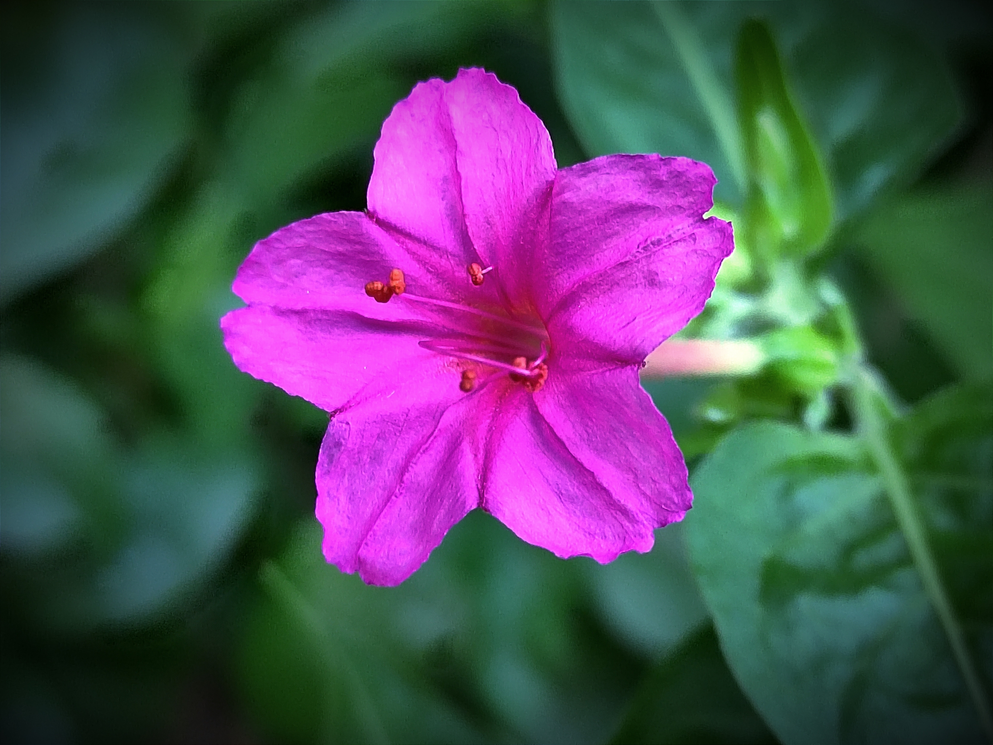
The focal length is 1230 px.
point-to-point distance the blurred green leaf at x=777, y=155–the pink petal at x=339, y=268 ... 3 cm.
